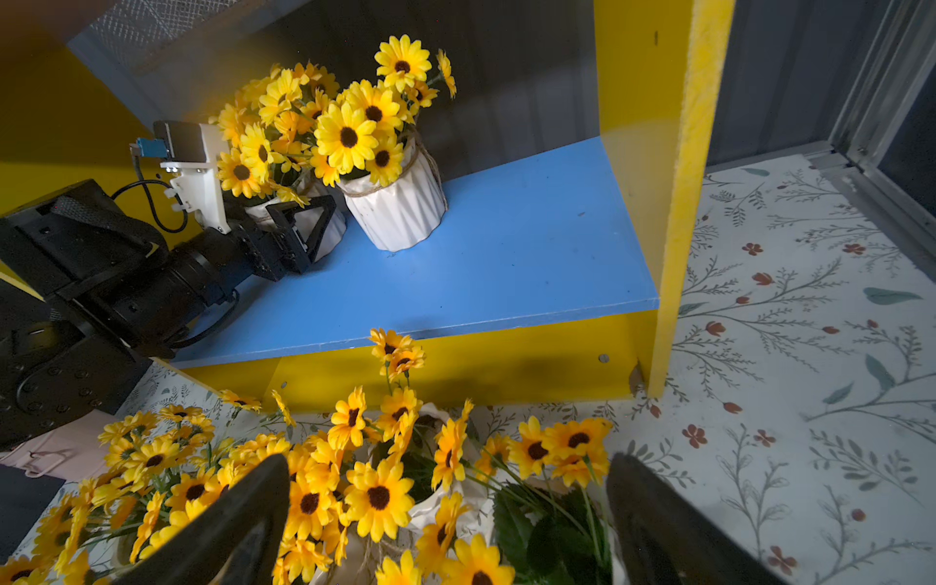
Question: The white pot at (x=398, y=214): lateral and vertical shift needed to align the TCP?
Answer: left by 5.5 centimetres, up by 0.7 centimetres

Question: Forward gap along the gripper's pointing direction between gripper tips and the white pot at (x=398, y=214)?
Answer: ~24.2 centimetres

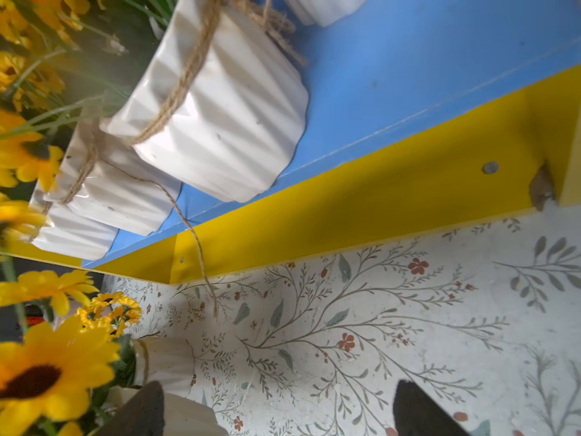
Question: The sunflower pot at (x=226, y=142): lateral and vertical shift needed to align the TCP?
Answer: left by 2.9 centimetres, up by 6.8 centimetres

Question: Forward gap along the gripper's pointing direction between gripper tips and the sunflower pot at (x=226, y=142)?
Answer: ~7.7 centimetres

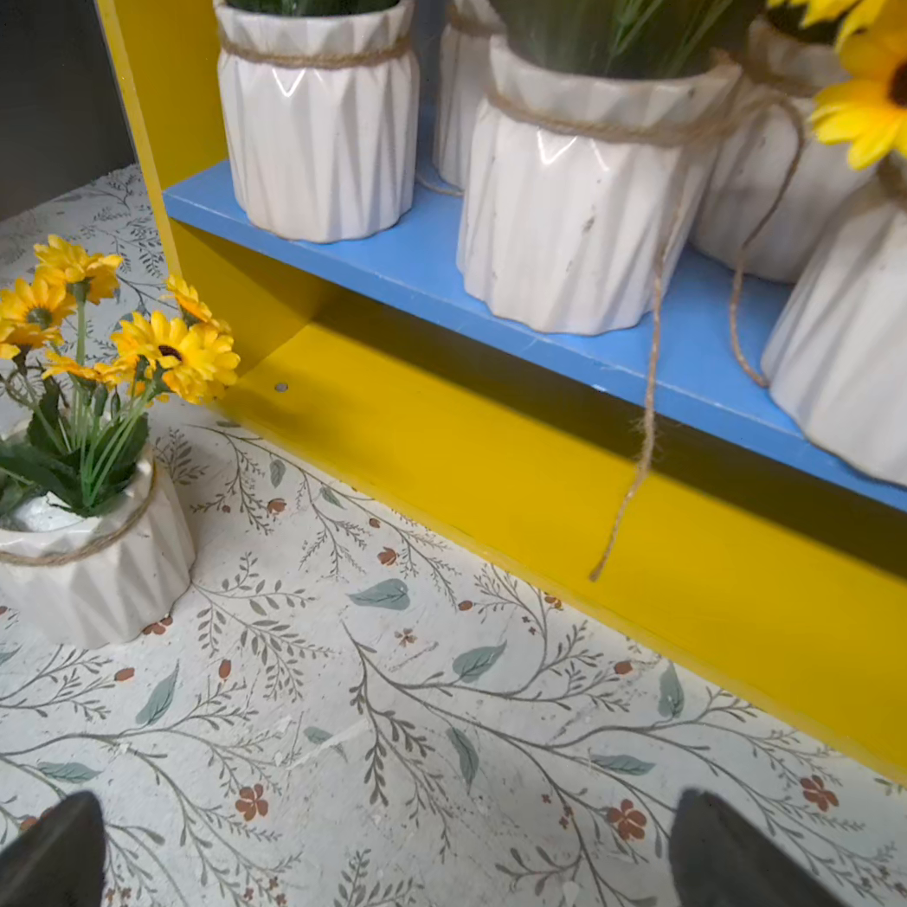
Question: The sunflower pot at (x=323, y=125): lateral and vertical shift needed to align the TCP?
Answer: left by 3.5 centimetres, up by 10.9 centimetres

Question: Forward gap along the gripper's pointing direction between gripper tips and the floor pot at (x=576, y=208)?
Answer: ~15.9 centimetres

